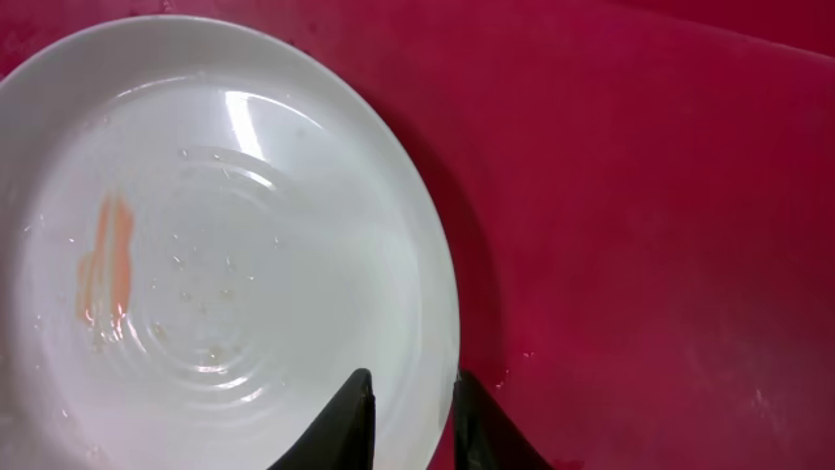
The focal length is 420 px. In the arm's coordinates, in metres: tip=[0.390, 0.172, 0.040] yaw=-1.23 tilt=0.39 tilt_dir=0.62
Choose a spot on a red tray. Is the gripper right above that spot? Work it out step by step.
Red tray: pixel (652, 196)
Where the gripper would land: (428, 335)
Offset right in the image ≈ 0.069 m
Offset up in the image ≈ 0.045 m
Image right, in the arm's axes = (cos(yaw), sin(yaw)) = (cos(-1.23), sin(-1.23)) = (0.334, -0.942)
Image up, in the arm's axes = (-sin(yaw), cos(yaw)) = (0.942, 0.334)
Move = offset right · image right + offset up · image up = 0.069 · (0.334, -0.942) + 0.045 · (0.942, 0.334) = (0.065, -0.050) m
New position = tip + move = (0.390, 0.172) + (0.065, -0.050) = (0.455, 0.122) m
Length of the move = √(0.065² + (-0.050)²) = 0.082 m
Lined up (within 0.02 m)? 0.082 ≥ 0.02, so no
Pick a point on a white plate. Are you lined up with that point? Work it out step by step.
White plate: pixel (222, 196)
Where the gripper would land: (428, 335)
Offset right in the image ≈ -0.071 m
Offset up in the image ≈ 0.045 m
Image right, in the arm's axes = (cos(yaw), sin(yaw)) = (cos(-1.23), sin(-1.23)) = (0.334, -0.942)
Image up, in the arm's axes = (-sin(yaw), cos(yaw)) = (0.942, 0.334)
Move = offset right · image right + offset up · image up = -0.071 · (0.334, -0.942) + 0.045 · (0.942, 0.334) = (0.019, 0.082) m
New position = tip + move = (0.390, 0.172) + (0.019, 0.082) = (0.409, 0.254) m
Length of the move = √(0.019² + 0.082²) = 0.084 m
Lined up (within 0.02 m)? 0.084 ≥ 0.02, so no
